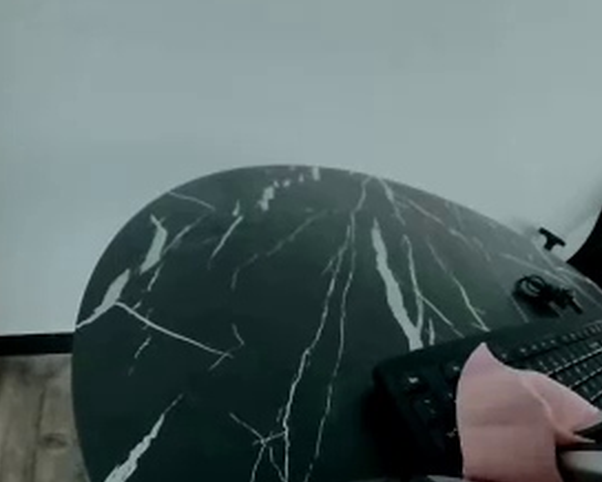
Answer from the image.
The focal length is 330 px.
Find the depth of the cloth at pixel (510, 412). Say it as you would aloud. Answer: Fourteen centimetres
Find the depth of the surface at (556, 385). Say it as you would aloud. Answer: Fifteen centimetres
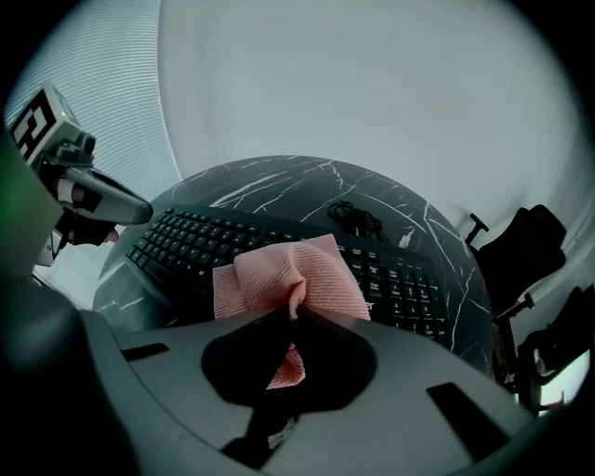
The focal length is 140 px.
Find the depth of the cloth at pixel (287, 274). Say it as you would aloud. Answer: Twelve centimetres
Find the depth of the surface at (400, 257). Say it as you would aloud. Answer: Fifteen centimetres
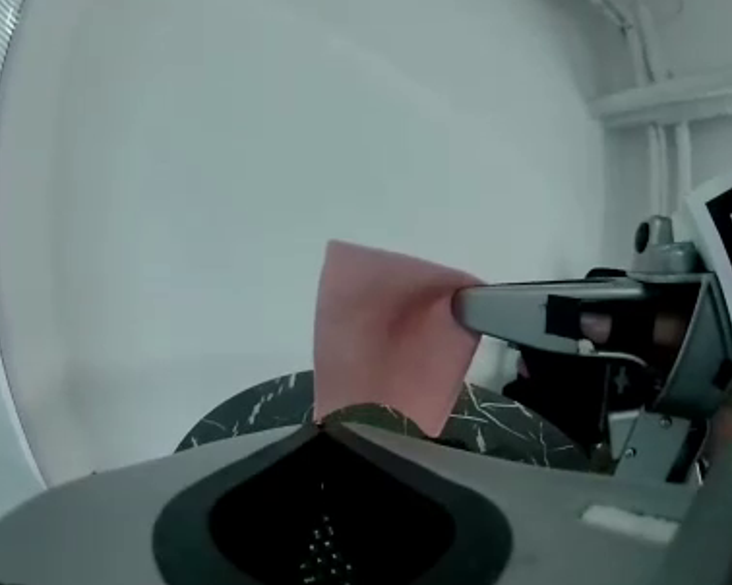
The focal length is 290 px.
Find the depth of the surface at (380, 188). Say it as you would aloud. Answer: One hundred eight centimetres
Find the depth of the surface at (157, 448). Say it as you would aloud. Answer: Ninety-four centimetres
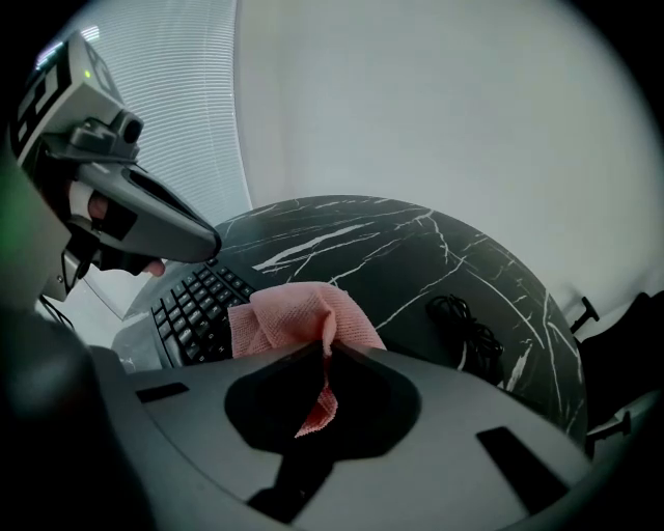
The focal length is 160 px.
Find the depth of the surface at (472, 282). Say it as you would aloud. Answer: Nineteen centimetres
Find the depth of the black keyboard at pixel (191, 306). Say it as you would aloud. Answer: Thirteen centimetres
